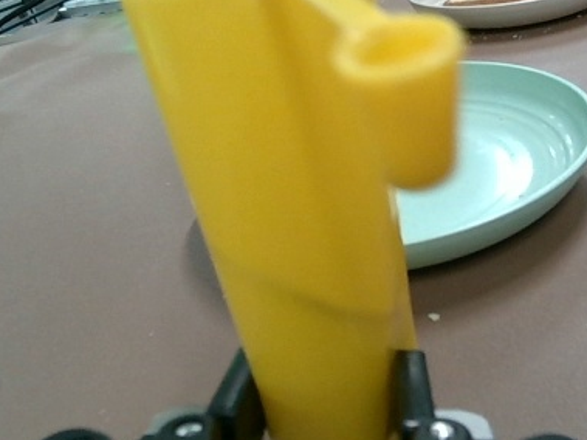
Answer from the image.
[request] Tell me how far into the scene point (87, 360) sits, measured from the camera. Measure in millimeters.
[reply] Its depth is about 244 mm.
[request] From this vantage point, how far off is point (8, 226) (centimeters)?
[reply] Its depth is about 36.9 cm.
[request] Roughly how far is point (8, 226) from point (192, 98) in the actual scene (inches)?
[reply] It's about 12.5 in.
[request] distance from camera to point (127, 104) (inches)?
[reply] Close to 20.7 in.
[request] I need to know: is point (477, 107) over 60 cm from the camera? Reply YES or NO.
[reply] NO
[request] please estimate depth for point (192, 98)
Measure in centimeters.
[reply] Roughly 8.8 cm.
